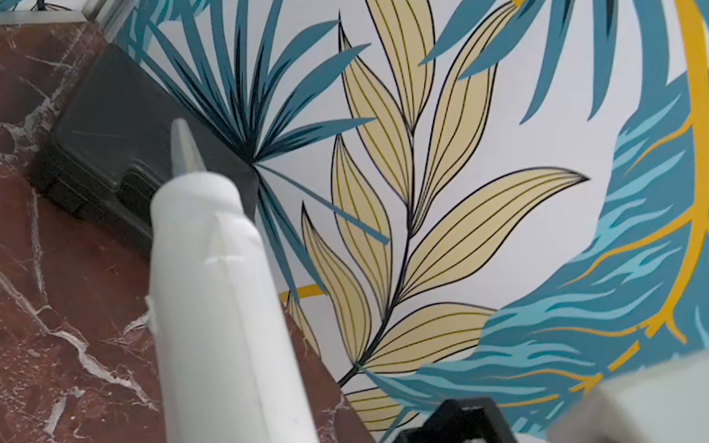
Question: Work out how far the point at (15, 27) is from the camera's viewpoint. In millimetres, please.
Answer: 531 millimetres.

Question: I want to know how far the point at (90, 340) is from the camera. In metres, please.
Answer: 0.418 metres.

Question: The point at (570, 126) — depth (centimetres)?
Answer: 61.5 centimetres.

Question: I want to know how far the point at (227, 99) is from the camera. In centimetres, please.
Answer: 70.4 centimetres.

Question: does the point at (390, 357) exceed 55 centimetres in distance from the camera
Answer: Yes.

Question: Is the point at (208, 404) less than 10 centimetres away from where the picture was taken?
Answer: Yes.

